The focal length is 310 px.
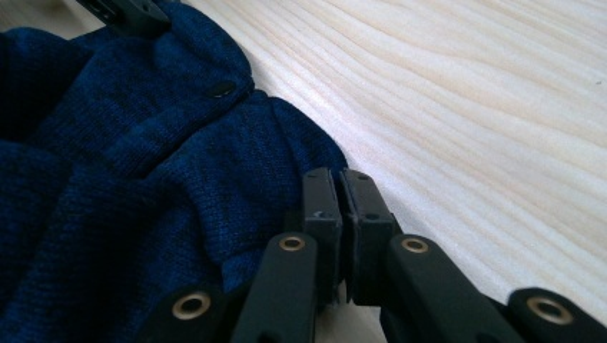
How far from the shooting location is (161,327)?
0.048m

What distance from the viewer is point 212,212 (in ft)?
0.272

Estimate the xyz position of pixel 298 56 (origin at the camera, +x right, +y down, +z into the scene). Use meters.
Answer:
(-0.002, -0.056, 0.153)

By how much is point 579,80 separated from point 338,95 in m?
0.102

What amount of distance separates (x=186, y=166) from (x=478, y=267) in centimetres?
10.0

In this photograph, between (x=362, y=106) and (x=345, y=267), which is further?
(x=362, y=106)

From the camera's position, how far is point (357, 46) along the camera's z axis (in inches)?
5.98

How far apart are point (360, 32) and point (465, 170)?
3.37 inches

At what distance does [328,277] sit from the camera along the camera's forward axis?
0.072 m

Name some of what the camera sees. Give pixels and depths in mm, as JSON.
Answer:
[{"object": "garment", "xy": [143, 165], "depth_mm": 92}]

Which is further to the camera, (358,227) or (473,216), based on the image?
(473,216)

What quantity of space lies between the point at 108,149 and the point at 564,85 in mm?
177

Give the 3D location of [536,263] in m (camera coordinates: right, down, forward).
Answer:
(0.078, 0.031, 0.103)

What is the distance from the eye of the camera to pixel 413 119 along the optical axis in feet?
0.431

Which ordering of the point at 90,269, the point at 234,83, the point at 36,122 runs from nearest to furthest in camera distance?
the point at 90,269 → the point at 36,122 → the point at 234,83

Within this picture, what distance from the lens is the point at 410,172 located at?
0.122m

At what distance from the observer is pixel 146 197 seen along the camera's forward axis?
3.16 inches

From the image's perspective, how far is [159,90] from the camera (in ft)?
0.367
